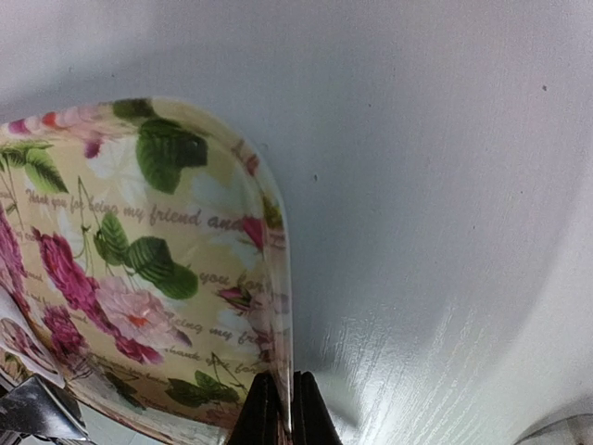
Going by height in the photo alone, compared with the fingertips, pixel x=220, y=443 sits lower.
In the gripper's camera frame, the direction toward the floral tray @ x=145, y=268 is up.
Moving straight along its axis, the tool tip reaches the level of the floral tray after 0.3 in.
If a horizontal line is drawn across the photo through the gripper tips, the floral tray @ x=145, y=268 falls above it.
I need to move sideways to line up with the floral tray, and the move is 1.7 in left.
